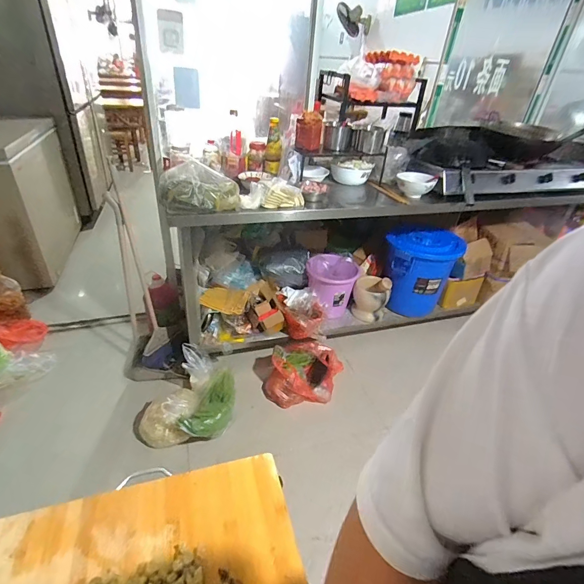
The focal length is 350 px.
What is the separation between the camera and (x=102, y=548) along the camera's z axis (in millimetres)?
456

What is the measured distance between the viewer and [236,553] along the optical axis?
0.46 m

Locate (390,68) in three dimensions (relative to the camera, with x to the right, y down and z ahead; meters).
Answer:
(0.457, -1.041, 1.603)

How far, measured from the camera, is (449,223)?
1856 mm

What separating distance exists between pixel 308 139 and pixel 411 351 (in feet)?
3.79

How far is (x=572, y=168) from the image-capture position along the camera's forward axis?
1664 mm

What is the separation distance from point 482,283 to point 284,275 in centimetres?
104.9

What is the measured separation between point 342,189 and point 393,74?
2.125 feet

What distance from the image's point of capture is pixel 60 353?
5.464ft

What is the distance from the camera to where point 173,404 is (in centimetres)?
130.9

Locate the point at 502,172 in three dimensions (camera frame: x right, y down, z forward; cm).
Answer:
(94.5, -53.7, 156.4)

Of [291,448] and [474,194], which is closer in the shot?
[291,448]

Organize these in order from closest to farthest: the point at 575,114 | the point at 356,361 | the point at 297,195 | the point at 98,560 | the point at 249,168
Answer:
1. the point at 98,560
2. the point at 297,195
3. the point at 249,168
4. the point at 356,361
5. the point at 575,114

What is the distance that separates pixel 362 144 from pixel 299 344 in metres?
0.93

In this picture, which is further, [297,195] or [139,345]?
[139,345]

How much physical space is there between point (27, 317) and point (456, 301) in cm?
224.7

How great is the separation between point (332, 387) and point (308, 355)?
18.2 centimetres

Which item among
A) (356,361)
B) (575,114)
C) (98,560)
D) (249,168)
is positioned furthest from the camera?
(575,114)

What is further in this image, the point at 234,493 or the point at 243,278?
the point at 243,278

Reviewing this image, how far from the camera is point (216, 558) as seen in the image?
17.96 inches

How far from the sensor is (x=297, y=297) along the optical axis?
1725mm

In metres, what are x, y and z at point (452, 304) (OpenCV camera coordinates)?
(0.883, 0.068, 1.940)

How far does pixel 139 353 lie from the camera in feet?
5.43
